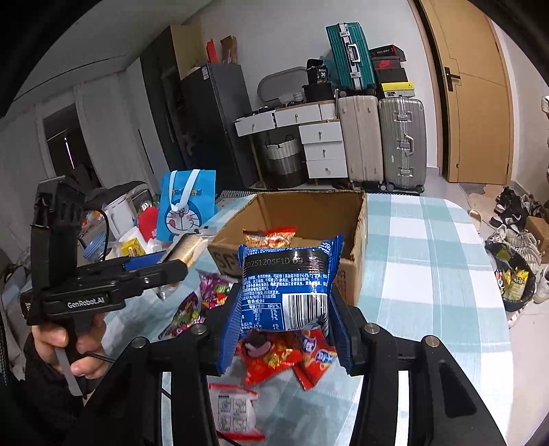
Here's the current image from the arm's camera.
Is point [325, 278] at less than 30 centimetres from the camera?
Yes
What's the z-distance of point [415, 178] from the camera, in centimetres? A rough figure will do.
Roughly 148 centimetres from the viewpoint.
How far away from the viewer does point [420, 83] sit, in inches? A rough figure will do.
Close to 51 inches.
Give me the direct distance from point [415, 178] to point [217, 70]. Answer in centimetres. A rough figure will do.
225 centimetres
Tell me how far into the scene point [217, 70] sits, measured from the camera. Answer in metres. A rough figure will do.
Around 1.65 metres.
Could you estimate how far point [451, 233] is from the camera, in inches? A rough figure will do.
The depth is 14 inches.
